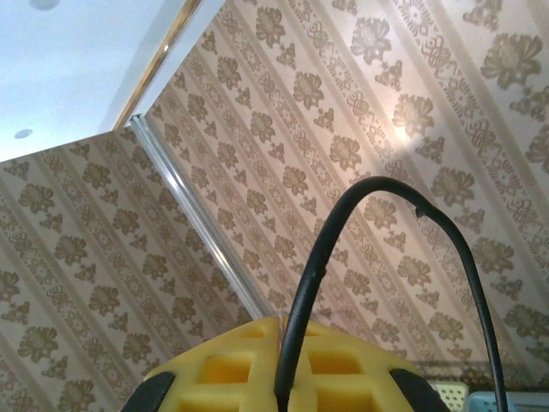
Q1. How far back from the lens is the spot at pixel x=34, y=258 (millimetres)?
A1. 697

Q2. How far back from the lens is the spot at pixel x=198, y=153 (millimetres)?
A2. 878

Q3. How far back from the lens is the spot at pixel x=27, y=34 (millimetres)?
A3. 1857

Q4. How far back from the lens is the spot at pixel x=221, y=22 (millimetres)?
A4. 666

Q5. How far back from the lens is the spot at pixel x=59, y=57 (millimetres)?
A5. 2163

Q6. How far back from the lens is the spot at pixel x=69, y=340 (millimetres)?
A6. 694

